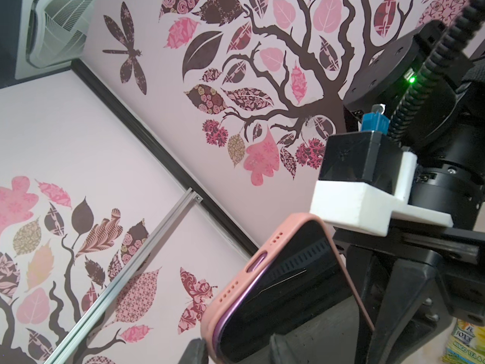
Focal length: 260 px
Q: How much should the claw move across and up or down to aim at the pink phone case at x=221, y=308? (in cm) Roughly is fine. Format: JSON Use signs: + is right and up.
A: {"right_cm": 0, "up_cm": 1}
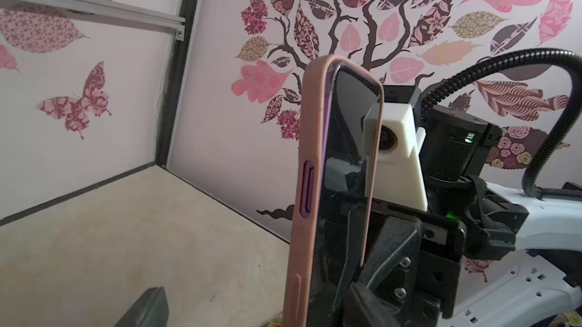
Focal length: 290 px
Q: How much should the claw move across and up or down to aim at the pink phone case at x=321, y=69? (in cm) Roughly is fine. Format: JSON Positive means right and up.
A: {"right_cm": 3, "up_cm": 6}
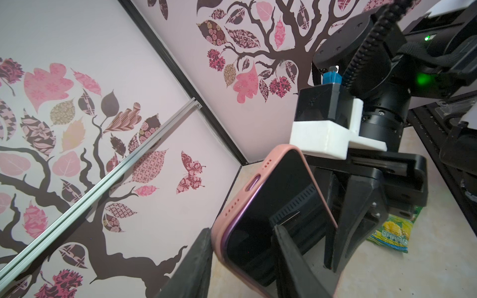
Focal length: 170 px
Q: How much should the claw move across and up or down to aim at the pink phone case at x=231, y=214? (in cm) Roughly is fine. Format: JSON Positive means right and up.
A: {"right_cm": 0, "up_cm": 2}
